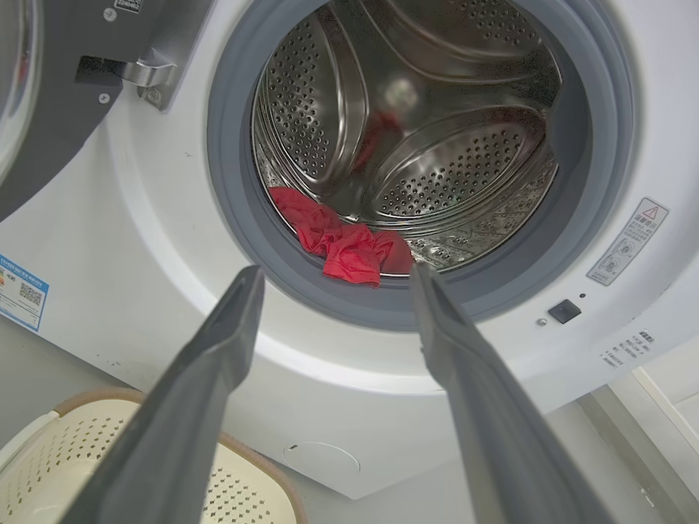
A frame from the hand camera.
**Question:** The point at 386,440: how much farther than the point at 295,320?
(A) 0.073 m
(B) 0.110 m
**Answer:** A

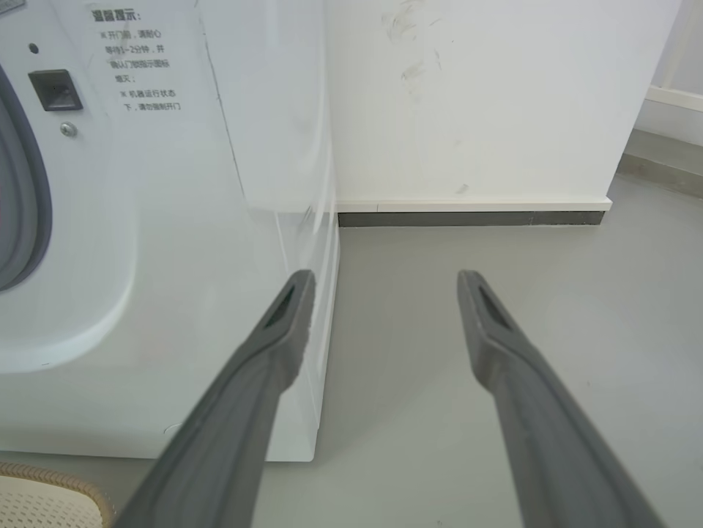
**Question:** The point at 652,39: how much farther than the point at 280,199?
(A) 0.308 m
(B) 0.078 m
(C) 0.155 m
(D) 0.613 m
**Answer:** A

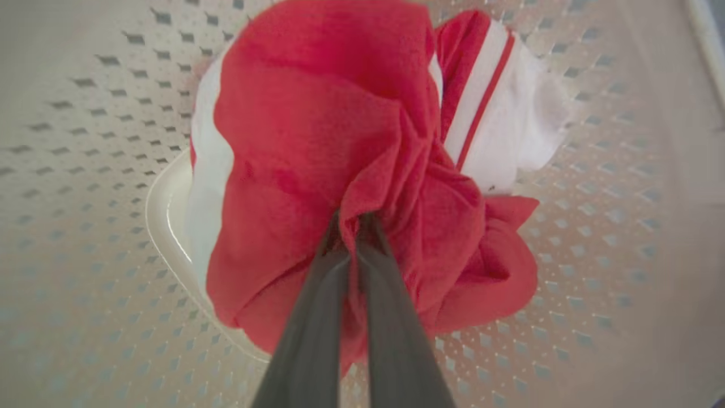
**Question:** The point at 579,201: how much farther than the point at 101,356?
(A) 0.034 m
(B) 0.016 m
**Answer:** A

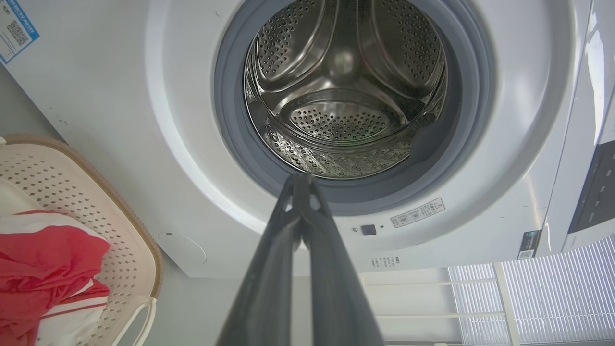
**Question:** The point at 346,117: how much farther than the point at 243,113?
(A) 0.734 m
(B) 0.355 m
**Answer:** B

